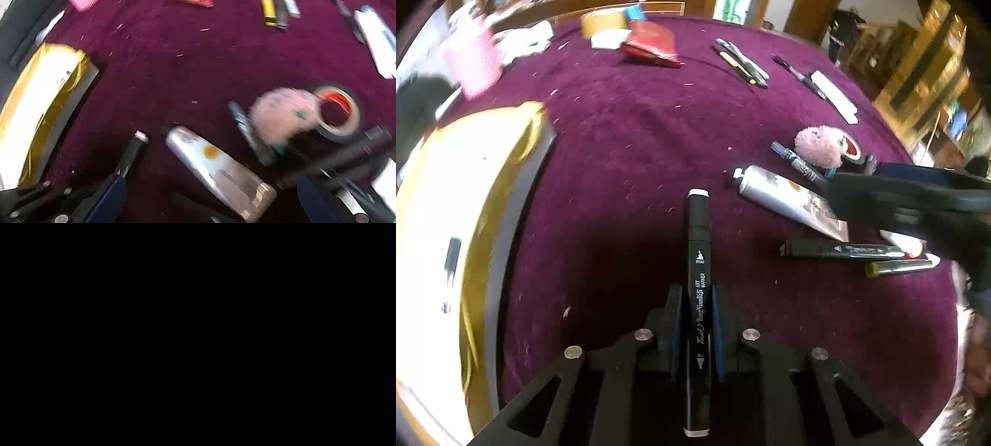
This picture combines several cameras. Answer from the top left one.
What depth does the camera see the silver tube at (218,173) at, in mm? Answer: 164 mm
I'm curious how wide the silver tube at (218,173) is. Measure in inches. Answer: 1.3 in
